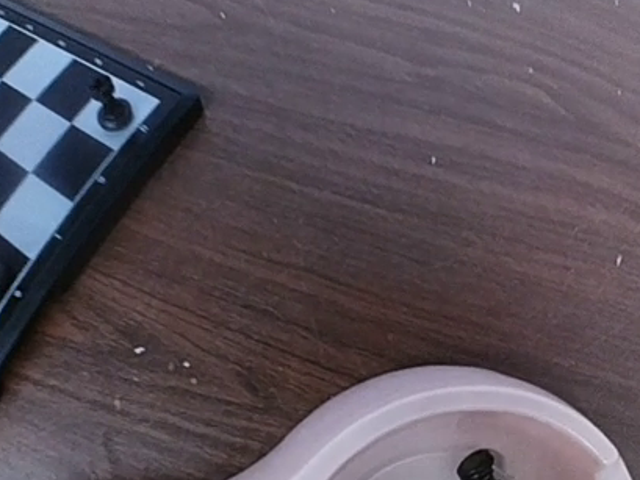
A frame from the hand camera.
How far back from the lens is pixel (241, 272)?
Looks like 23.0 cm.
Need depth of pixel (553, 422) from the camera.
Roughly 15.8 cm.
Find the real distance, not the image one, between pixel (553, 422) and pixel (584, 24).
Just about 26.5 cm.
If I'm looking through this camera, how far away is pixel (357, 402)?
The camera is 17.7 cm from pixel (357, 402).
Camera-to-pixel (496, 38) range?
Looks like 28.7 cm.
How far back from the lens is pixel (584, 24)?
Pixel (584, 24) sits about 29.8 cm away.
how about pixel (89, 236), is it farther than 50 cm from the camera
no
